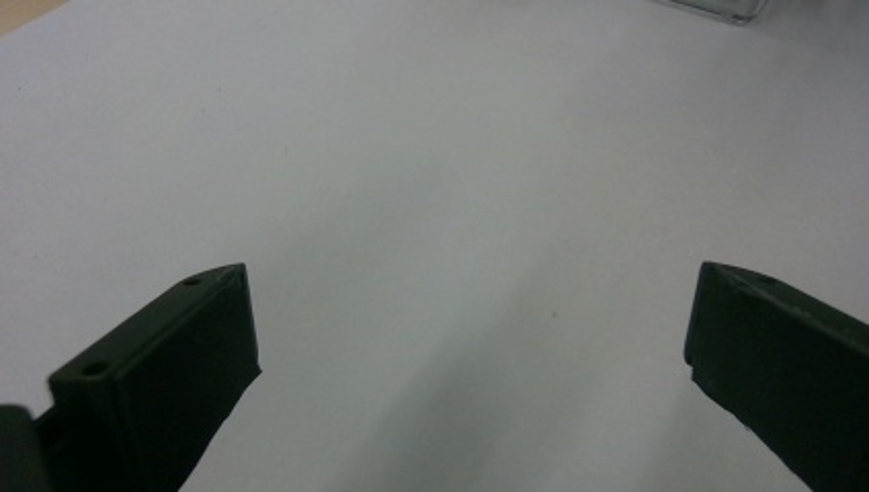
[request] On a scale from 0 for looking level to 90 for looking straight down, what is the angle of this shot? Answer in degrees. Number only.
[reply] 59
